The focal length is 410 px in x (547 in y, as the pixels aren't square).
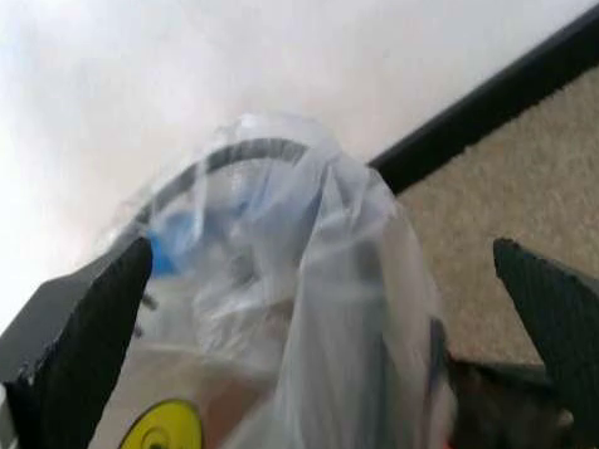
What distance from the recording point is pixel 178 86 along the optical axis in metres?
0.455

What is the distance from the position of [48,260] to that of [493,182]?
62.8 cm

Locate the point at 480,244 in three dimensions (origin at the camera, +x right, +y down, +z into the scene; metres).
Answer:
(0.185, 0.016, 0.429)

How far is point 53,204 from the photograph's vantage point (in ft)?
1.806

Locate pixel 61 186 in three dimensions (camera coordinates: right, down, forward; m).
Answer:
(-0.322, -0.038, 0.533)

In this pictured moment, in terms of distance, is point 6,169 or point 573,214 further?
point 6,169

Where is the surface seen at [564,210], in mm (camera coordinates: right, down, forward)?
(246, -9, 392)

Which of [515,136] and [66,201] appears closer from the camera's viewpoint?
[515,136]

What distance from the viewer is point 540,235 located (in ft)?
1.296

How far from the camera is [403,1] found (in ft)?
1.338

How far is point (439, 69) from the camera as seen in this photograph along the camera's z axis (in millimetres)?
447

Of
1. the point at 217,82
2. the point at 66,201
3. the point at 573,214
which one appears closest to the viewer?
the point at 573,214

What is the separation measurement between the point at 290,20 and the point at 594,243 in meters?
0.318

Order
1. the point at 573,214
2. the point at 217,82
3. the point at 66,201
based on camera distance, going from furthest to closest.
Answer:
the point at 66,201 > the point at 217,82 > the point at 573,214

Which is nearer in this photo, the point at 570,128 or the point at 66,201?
the point at 570,128

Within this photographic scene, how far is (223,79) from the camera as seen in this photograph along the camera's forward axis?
0.452m

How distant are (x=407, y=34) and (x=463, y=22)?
0.055 metres

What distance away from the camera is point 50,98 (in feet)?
1.514

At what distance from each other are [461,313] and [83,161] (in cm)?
46.5

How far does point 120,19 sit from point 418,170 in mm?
359

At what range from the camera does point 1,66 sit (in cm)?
43.9

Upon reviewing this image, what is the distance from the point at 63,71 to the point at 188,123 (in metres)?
0.142

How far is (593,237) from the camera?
36.7cm
